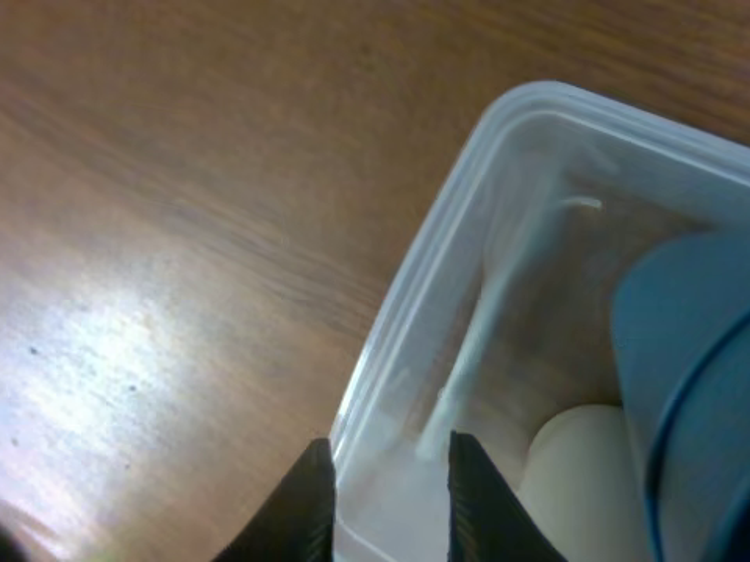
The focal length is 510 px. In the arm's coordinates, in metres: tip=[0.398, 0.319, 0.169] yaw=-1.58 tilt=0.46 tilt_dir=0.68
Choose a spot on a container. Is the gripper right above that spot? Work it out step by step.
Container: pixel (588, 180)
Going straight down, the gripper lands at: (481, 323)
Error right in the image ≈ 0.048 m
Error up in the image ≈ 0.071 m
Image right, in the arm's axes = (cos(yaw), sin(yaw)) = (cos(-1.58), sin(-1.58)) = (-0.009, -1.000)
Image up, in the arm's axes = (-sin(yaw), cos(yaw)) = (1.000, -0.009)
Move = error right × image right + error up × image up = 0.048 × (-0.009, -1.000) + 0.071 × (1.000, -0.009) = (0.071, -0.049) m
Goal = tip + move = (0.398, 0.319) + (0.071, -0.049) = (0.469, 0.270) m
Distance to move = √(0.071² + (-0.049)²) = 0.086 m
Lined up (within 0.02 m)? 0.086 ≥ 0.02, so no
